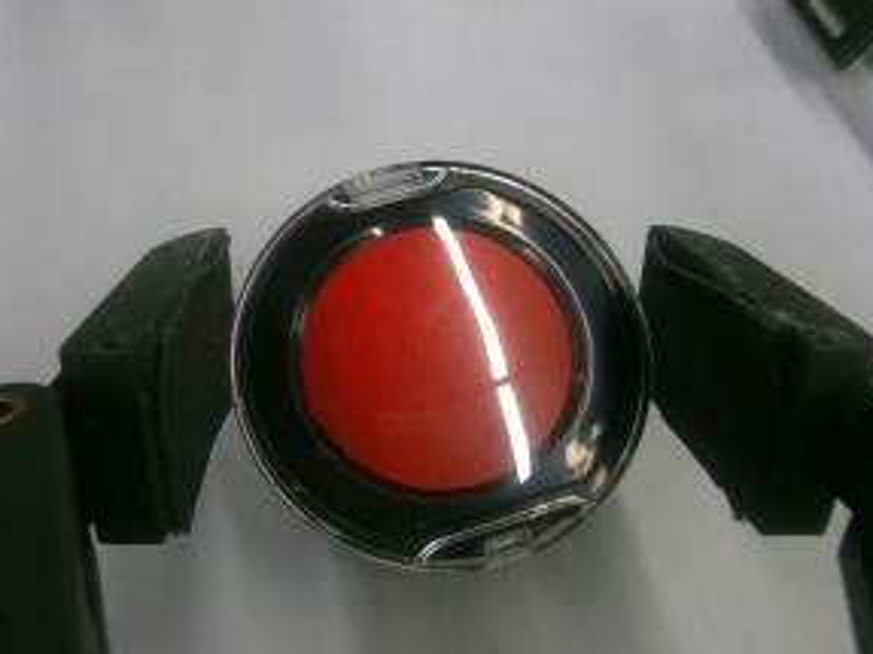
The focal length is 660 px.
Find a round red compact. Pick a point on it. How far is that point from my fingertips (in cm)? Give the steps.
Where the fingertips would meet: at (440, 327), depth ≈ 11.2 cm
Round red compact: at (439, 339), depth ≈ 8.7 cm
Forward = object depth - fingertip depth = 8.7 - 11.2 = -2.5 cm
Right of the fingertips ≈ -0.2 cm
Down from the fingertips ≈ 0.0 cm
Distance = √(forward² + right² + down²) = √((-2.5)² + (-0.2)² + 0.0²) = 2.5 cm
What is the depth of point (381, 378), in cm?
8.6
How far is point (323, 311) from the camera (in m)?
0.09
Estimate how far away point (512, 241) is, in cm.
9.1
